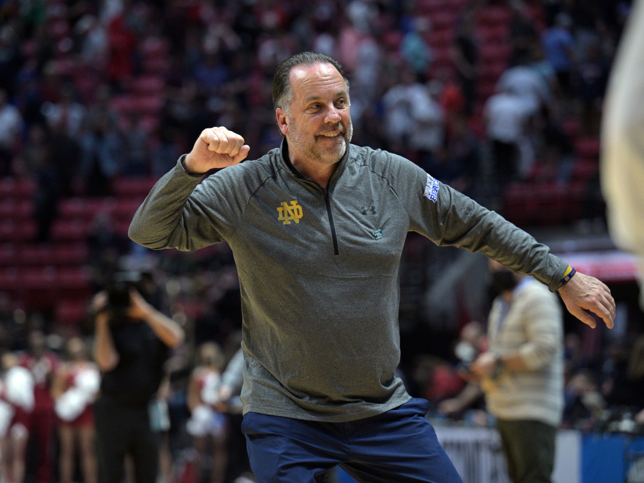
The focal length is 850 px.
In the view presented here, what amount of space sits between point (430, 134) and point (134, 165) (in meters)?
5.31

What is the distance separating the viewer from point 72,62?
17298 millimetres

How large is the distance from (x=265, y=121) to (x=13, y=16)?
22.8ft

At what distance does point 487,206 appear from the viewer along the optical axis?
456 inches

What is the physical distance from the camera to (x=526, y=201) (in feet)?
38.4

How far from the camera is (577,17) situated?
1390 centimetres

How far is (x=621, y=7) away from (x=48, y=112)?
10.5m

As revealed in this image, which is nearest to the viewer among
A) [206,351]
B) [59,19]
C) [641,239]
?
[641,239]

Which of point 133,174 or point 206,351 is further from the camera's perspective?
point 133,174

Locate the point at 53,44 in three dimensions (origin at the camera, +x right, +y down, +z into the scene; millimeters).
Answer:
(-5419, -3976, 17303)

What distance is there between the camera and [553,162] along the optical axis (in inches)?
483

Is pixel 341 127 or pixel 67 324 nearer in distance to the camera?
pixel 341 127

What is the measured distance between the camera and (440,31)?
651 inches

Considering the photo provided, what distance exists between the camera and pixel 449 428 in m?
6.87

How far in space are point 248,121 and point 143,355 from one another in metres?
8.98

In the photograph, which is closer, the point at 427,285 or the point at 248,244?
the point at 248,244

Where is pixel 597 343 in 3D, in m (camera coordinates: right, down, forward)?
(3.15, 1.16, 9.74)

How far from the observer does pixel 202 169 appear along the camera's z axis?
9.32 ft

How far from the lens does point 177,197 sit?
288cm

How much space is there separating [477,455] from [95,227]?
901 centimetres

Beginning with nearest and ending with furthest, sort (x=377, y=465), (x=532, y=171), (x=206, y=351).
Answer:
(x=377, y=465), (x=206, y=351), (x=532, y=171)

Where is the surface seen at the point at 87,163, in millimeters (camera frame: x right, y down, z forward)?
(-4138, -1378, 15107)

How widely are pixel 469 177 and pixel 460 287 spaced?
1.92 metres
